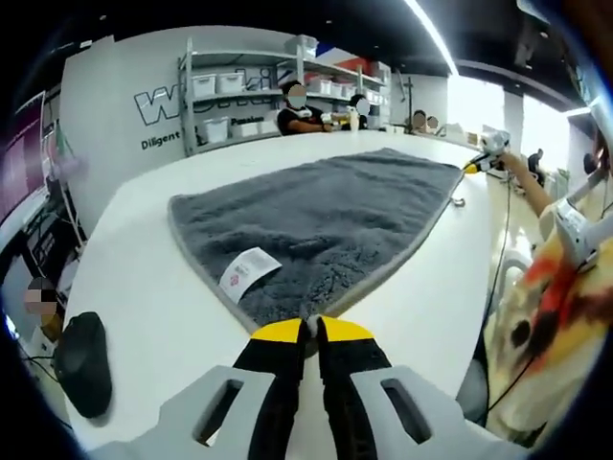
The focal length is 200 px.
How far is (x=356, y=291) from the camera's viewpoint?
144mm

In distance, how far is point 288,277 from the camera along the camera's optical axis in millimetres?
147

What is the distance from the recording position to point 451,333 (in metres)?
0.106

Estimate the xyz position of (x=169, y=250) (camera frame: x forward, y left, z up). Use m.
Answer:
(0.197, 0.166, -0.025)

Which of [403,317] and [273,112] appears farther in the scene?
[273,112]

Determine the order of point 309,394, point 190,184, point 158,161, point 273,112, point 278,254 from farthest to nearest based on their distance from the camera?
point 273,112 → point 158,161 → point 190,184 → point 278,254 → point 309,394

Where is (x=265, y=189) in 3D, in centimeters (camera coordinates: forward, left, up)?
(32.3, 7.3, 6.6)

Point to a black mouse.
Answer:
[85,364]

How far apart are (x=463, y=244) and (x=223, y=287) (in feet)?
0.840

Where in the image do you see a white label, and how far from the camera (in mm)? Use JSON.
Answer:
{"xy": [251, 271], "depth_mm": 146}

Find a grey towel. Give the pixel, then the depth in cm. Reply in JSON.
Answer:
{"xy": [326, 215], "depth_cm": 24.9}

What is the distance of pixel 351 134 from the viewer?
1.274m

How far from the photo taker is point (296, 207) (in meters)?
0.272

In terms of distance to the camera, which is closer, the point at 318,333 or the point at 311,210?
the point at 318,333

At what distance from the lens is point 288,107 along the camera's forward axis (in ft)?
5.832

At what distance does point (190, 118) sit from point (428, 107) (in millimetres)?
6259

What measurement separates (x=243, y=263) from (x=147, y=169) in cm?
270.8

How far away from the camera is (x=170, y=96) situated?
5.454ft

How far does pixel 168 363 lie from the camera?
0.289 ft

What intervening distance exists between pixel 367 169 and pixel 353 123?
1.313m

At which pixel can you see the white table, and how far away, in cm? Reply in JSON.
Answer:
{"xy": [144, 240], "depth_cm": 21.5}
